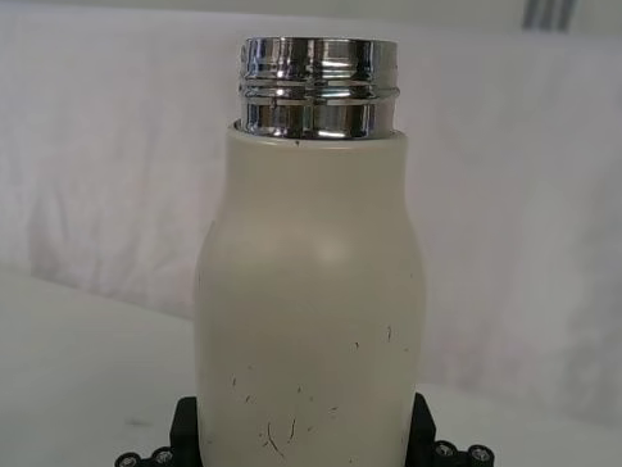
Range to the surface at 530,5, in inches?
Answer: 24.1 inches
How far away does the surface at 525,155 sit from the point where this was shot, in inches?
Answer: 17.7 inches
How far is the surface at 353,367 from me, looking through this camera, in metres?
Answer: 0.128 metres
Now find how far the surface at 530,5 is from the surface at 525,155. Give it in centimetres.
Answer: 26.8 centimetres
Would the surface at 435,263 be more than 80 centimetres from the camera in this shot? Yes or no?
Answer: no
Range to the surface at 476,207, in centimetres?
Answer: 47.1 centimetres
